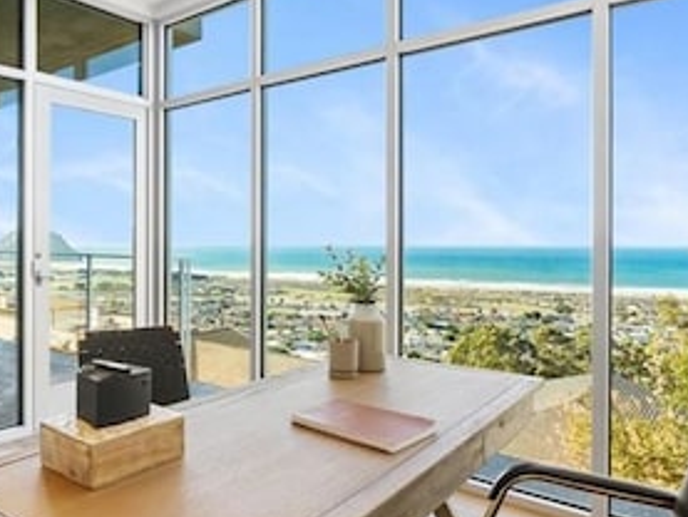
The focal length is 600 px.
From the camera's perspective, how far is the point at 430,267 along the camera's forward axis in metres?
3.30

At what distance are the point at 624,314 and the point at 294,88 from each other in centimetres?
215

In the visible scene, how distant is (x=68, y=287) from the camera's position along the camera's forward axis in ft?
12.3

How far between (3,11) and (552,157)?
3.19m

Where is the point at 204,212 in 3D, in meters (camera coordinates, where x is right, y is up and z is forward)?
(-1.01, 0.32, 4.12)

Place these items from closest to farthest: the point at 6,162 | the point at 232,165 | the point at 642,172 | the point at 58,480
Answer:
the point at 58,480 → the point at 642,172 → the point at 6,162 → the point at 232,165

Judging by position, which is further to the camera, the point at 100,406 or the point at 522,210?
the point at 522,210

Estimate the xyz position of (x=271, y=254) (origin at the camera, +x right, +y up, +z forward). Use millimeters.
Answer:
(-496, 20, 3821)

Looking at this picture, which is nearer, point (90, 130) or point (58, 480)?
point (58, 480)

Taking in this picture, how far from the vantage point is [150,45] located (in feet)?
13.9

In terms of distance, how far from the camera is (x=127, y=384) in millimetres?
1193

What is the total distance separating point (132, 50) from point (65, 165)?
1.04 m

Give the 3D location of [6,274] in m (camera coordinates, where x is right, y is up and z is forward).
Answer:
(-2.08, -0.10, 3.38)

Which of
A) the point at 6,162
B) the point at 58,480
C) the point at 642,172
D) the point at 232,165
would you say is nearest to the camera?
the point at 58,480

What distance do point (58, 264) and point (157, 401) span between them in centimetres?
180

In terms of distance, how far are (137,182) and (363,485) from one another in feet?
11.4

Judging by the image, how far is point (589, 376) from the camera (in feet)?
9.33

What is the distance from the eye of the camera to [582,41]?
290 cm

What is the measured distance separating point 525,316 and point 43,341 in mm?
2796

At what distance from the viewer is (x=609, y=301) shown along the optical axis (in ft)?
9.14

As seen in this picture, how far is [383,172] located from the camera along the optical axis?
131 inches

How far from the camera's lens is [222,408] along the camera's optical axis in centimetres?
166
